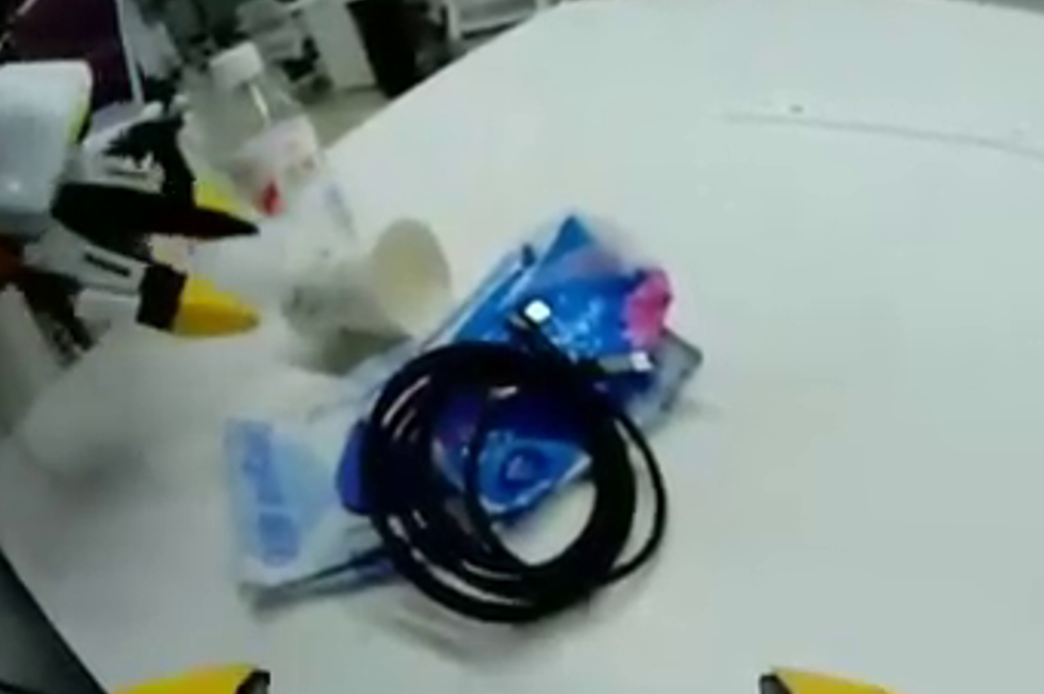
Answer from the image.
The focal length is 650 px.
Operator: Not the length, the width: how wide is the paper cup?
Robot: 50 millimeters
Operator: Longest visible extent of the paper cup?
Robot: 96 millimeters
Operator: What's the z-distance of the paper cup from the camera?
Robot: 342 millimeters
